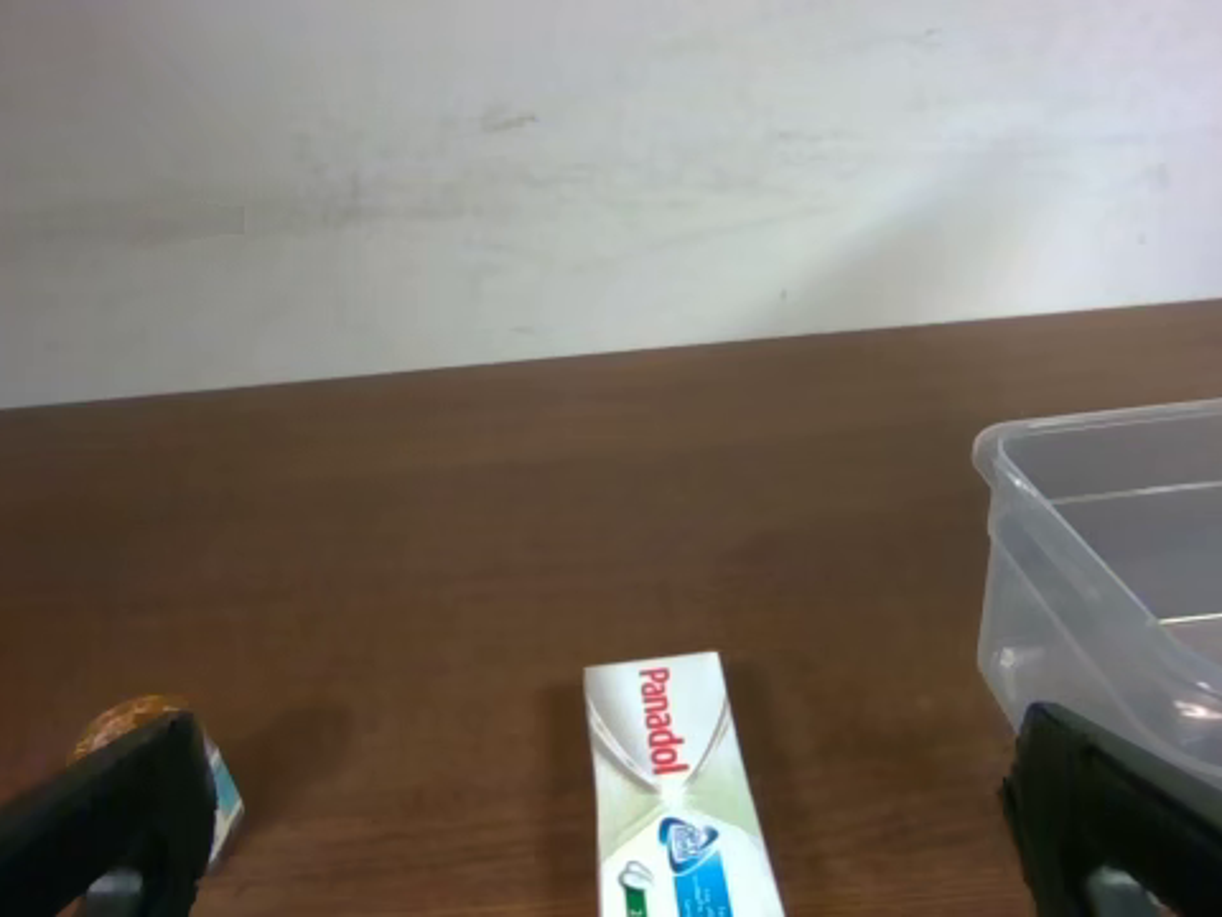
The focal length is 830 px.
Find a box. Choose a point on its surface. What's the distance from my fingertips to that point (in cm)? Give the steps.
Where the fingertips would meet: pixel (610, 753), depth ≈ 9.5 cm
Box: pixel (681, 836), depth ≈ 23.9 cm
Forward = object depth − fingertip depth = 23.9 − 9.5 = 14.4 cm
Right of the fingertips ≈ 1.9 cm
Down from the fingertips ≈ 7.5 cm
Straight-line distance = √(forward² + right² + down²) = √(14.4² + 1.9² + 7.5²) = 16.3 cm
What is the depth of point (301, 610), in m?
0.384
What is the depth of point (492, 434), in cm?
51.9
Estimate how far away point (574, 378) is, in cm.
57.9
